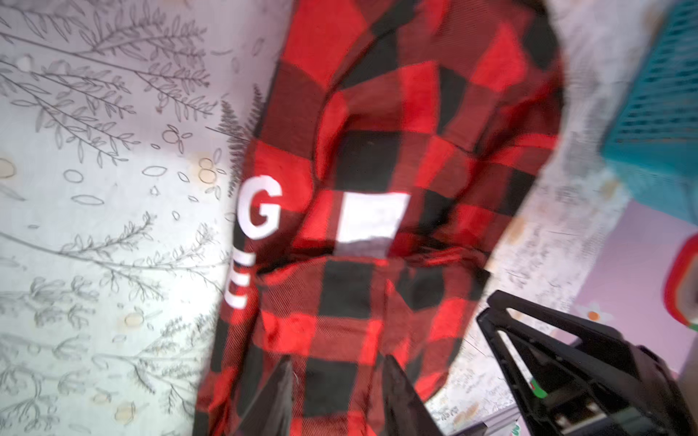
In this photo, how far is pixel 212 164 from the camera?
14.0 centimetres

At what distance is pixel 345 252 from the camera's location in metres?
0.177

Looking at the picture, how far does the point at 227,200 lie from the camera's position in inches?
5.88

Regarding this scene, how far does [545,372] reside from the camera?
0.166m

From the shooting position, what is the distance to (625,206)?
489mm

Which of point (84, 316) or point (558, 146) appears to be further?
point (558, 146)

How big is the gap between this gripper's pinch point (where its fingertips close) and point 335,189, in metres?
0.093

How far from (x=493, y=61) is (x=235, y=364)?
0.870 ft

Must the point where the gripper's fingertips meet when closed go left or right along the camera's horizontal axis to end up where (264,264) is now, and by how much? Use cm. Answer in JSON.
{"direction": "left", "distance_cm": 4.8}

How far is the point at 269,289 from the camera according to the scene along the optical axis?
0.150 m

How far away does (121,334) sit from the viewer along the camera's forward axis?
146 millimetres

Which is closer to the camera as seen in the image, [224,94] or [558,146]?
[224,94]

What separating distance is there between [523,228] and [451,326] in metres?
0.198

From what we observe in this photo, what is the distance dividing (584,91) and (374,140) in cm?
31.9

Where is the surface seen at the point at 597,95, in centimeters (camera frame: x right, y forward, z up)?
(32.3, 30.5, 15.4)

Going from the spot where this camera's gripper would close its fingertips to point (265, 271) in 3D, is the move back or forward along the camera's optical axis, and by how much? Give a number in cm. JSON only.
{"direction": "forward", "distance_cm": 6.1}

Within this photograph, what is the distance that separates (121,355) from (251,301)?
0.081 m

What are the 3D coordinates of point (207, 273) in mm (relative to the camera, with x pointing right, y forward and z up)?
(-86, 157, -29)

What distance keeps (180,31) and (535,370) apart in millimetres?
284

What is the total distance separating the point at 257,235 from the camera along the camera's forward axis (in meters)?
0.148

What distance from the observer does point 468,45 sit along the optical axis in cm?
15.6

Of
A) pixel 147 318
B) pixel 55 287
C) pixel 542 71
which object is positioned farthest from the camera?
pixel 542 71

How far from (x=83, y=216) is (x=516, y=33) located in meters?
0.277

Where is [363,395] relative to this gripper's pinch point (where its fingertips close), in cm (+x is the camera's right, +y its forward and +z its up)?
(1.9, 9.5, -7.2)

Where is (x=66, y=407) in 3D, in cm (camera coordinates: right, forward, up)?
(-16.4, 14.5, -10.1)

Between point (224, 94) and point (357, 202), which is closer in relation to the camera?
point (224, 94)

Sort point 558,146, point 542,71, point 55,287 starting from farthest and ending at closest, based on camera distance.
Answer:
point 558,146 → point 542,71 → point 55,287
